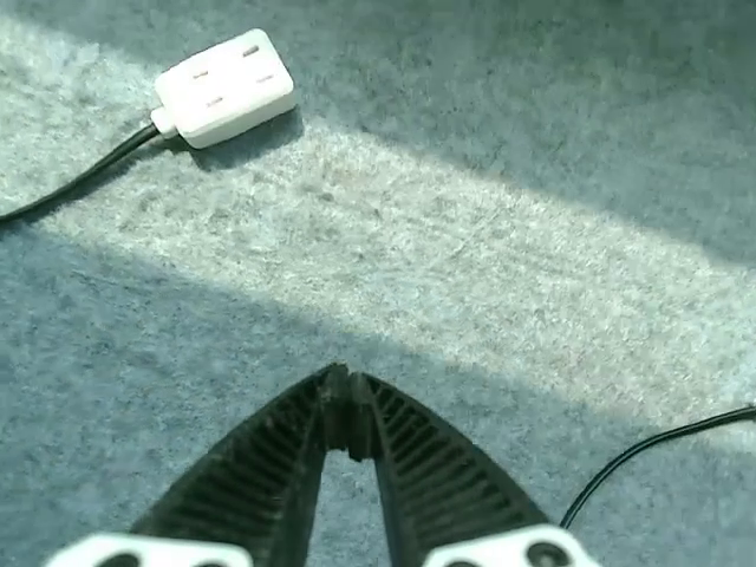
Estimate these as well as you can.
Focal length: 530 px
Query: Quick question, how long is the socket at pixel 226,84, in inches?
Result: 2.2in.
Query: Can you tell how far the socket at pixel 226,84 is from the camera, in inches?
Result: 8.2in.
